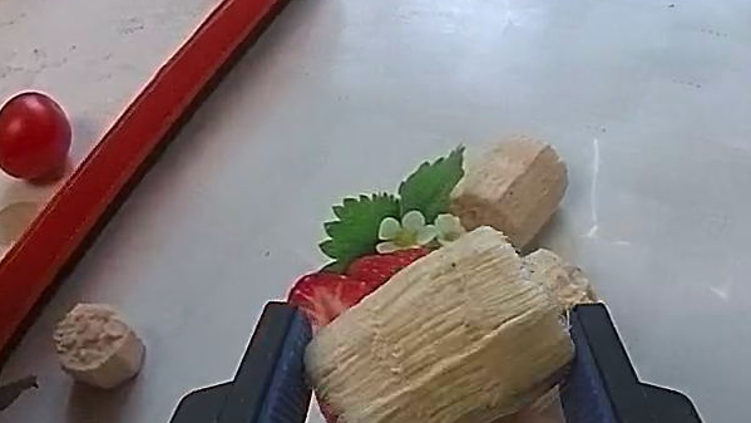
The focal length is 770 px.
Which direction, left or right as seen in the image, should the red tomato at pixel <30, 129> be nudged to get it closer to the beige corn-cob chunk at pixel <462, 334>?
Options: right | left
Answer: right
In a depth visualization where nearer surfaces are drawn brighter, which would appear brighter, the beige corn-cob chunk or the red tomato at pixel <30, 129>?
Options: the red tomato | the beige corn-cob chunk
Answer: the beige corn-cob chunk
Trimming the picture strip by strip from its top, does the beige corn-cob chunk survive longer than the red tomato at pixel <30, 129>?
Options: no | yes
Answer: yes
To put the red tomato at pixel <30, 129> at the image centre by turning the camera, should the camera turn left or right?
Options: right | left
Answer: left
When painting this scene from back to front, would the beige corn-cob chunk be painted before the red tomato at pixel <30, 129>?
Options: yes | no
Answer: no
